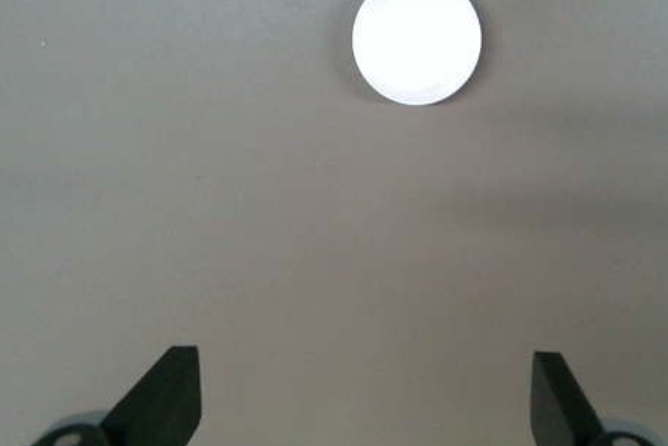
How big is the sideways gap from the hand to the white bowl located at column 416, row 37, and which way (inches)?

Right 1.0 inches.

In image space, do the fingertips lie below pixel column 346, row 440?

No.

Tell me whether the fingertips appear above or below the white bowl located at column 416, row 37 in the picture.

Below.

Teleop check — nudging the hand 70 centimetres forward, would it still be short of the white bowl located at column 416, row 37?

No.

